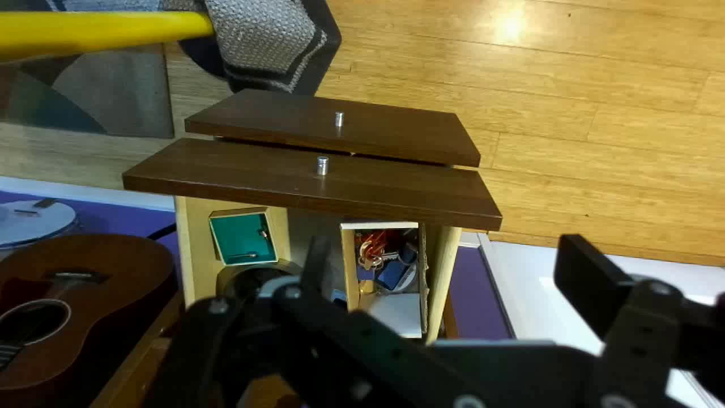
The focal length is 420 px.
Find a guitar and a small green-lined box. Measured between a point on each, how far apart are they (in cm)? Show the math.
Guitar: pixel (86, 284), depth: about 90.2 cm
Small green-lined box: pixel (242, 237), depth: about 51.8 cm
Offset across the image: about 46.8 cm
Depth offset = 90.2 - 51.8 = 38.4 cm
Total distance = sqrt(offset across the image^2 + depth offset^2) = sqrt(46.8^2 + 38.4^2) = 60.5 cm
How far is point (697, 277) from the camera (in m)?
1.551
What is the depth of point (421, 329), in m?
0.478
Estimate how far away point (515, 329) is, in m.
1.185
